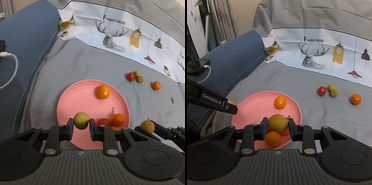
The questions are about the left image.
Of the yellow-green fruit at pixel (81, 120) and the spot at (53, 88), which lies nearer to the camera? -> The yellow-green fruit at pixel (81, 120) is closer to the camera.
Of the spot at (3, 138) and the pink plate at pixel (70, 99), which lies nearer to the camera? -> The spot at (3, 138) is closer to the camera.
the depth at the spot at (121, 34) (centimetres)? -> It's 49.5 cm away.
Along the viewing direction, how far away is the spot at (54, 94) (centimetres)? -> Looks like 27.2 cm.
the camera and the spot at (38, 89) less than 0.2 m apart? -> no
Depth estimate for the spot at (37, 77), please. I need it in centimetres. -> I'd say 26.6 cm.
